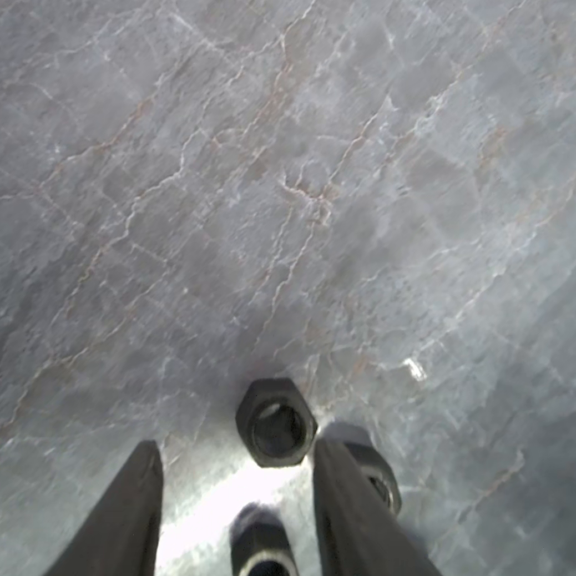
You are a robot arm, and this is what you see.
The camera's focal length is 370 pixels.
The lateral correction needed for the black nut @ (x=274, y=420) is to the right.
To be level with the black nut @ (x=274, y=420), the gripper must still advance 27 mm.
